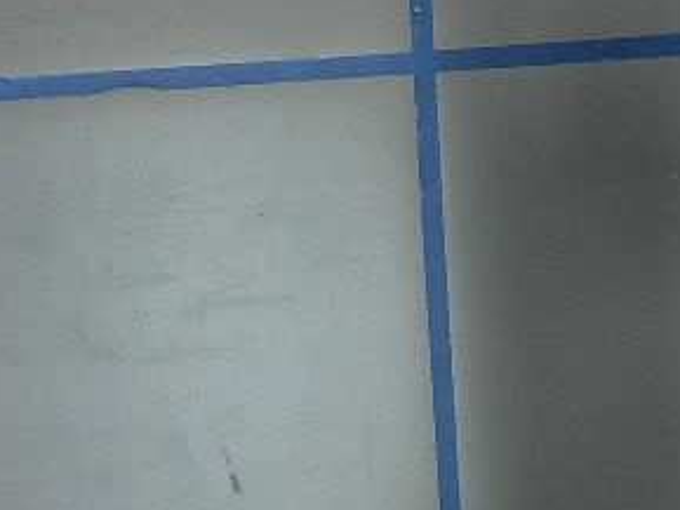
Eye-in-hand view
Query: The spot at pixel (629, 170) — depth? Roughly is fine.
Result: 19 in
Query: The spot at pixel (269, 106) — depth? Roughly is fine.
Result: 19 in
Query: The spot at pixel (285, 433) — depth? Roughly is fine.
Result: 21 in
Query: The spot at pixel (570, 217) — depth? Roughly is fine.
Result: 19 in
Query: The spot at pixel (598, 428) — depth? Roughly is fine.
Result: 20 in
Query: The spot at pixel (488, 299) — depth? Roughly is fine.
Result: 20 in
